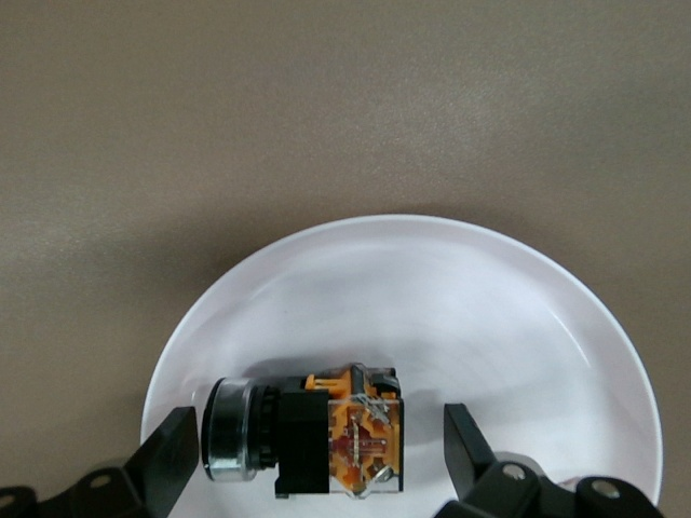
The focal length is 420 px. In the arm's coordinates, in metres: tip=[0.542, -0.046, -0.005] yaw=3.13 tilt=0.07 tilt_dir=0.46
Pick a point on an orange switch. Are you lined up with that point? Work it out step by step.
Orange switch: pixel (308, 434)
Where the gripper would land: (320, 412)
Error right in the image: about -0.001 m
Error up in the image: about 0.006 m, ignoring height (the point only appears below the landing spot because of the viewpoint)
Image right, in the arm's axes = (cos(yaw), sin(yaw)) = (cos(3.13), sin(3.13)) = (-1.000, 0.012)
Image up, in the arm's axes = (-sin(yaw), cos(yaw)) = (-0.012, -1.000)
Move = error right * image right + error up * image up = -0.001 * (-1.000, 0.012) + 0.006 * (-0.012, -1.000) = (0.001, -0.006) m
New position = tip + move = (0.542, -0.046) + (0.001, -0.006) = (0.543, -0.052) m
Length of the move = sqrt(0.001^2 + (-0.006)^2) = 0.006 m
Lined up (within 0.02 m)? 0.006 < 0.02, so yes
